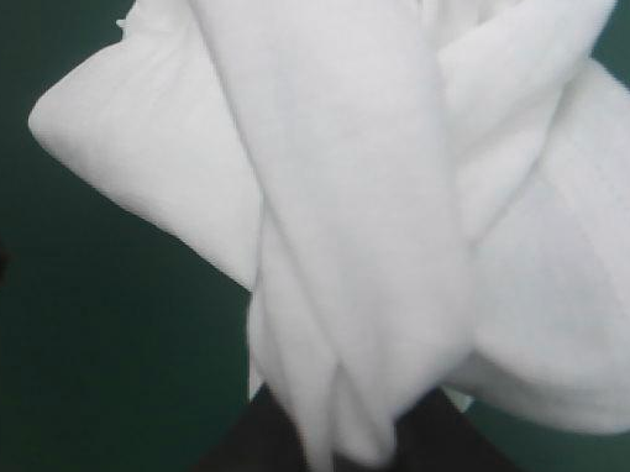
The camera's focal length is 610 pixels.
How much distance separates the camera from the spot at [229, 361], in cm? It's roughly 30.7 centimetres from the lens.
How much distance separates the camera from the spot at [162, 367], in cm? It's roughly 33.3 centimetres from the lens.
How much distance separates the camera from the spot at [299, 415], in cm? It's roughly 8.9 centimetres from the lens.
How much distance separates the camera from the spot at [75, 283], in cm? It's roughly 37.0 centimetres from the lens.
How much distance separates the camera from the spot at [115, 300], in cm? It's roughly 35.2 centimetres from the lens.
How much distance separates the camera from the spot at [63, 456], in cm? It's roughly 38.0 centimetres from the lens.
